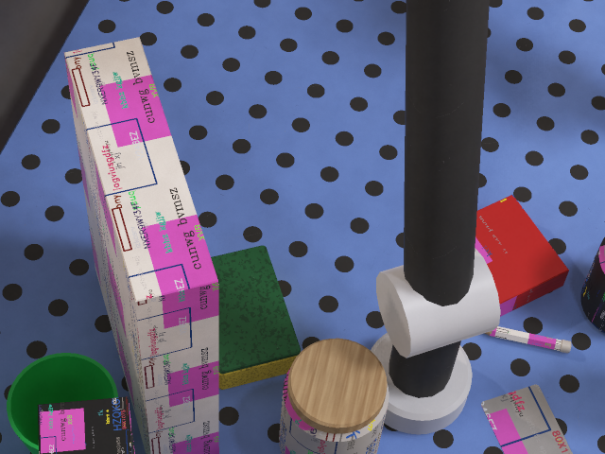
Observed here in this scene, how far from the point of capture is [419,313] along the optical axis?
3.445 ft

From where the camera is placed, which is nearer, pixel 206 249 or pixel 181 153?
pixel 206 249

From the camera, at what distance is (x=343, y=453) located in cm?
110.2

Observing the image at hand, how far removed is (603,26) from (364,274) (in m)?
0.385

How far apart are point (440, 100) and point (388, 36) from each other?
510mm

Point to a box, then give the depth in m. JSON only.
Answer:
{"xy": [517, 254], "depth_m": 1.257}

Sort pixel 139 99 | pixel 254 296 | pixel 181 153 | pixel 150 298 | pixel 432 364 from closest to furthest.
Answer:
1. pixel 150 298
2. pixel 139 99
3. pixel 432 364
4. pixel 254 296
5. pixel 181 153

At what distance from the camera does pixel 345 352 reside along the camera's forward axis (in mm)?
1100

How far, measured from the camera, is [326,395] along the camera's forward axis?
1080mm

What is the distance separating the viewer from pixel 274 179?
132.2cm

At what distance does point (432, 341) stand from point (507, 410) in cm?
17.5

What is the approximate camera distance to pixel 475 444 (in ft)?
3.904

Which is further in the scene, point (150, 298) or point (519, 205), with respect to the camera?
point (519, 205)

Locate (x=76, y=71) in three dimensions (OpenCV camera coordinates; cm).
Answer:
(-15.7, -10.8, 100.0)

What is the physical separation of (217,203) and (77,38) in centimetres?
23.5

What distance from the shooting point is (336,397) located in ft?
3.540

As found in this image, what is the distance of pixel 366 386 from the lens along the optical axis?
1085 mm

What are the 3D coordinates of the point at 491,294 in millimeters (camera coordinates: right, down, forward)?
(139, 50, 1063)
